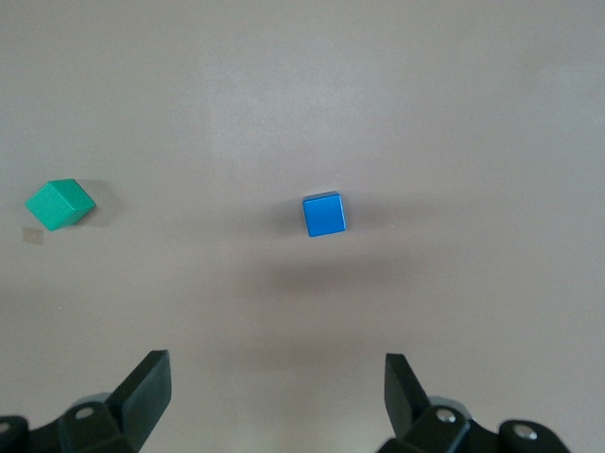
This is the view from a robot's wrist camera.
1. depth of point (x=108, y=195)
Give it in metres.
Maybe 0.522 metres.
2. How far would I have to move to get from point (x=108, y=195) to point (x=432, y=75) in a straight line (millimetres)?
They're about 481 millimetres apart.
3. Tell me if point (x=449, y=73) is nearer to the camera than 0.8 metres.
Yes.
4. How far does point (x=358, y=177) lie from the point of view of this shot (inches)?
Roughly 20.2 inches.
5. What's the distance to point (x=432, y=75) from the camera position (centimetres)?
About 48.6 centimetres.
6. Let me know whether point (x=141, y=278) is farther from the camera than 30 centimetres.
Yes.
